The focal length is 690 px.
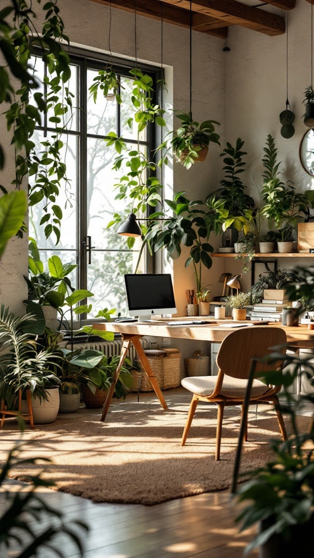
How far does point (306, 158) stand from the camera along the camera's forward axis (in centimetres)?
695

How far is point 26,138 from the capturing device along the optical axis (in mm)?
1444

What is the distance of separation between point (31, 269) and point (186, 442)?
7.14 feet

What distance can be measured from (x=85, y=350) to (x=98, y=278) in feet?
4.03

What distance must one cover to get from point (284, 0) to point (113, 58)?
181 cm

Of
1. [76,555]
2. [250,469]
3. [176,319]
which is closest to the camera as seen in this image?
[76,555]

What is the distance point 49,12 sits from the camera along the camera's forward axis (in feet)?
10.9

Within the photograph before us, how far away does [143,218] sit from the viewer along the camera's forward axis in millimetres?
6746

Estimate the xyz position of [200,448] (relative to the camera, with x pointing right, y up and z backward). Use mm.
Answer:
(286, -1117, -4559)

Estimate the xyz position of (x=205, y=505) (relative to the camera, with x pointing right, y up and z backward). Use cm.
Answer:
(24, -113, -344)

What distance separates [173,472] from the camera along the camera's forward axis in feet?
13.0

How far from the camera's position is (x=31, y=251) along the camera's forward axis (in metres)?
6.07

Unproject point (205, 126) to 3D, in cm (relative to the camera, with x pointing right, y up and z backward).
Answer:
(47, 149, -674)

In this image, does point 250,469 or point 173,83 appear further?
point 173,83

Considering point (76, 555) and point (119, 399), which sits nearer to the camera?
point (76, 555)

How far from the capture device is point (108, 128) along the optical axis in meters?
6.98

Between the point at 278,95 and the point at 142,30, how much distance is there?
5.12 ft

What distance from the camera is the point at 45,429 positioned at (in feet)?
16.9

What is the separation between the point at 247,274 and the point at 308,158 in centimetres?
142

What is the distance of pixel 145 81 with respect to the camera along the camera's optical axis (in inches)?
269

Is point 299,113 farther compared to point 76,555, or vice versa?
point 299,113

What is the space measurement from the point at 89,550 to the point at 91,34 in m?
5.13

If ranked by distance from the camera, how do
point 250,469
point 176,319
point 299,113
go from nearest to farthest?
point 250,469, point 176,319, point 299,113
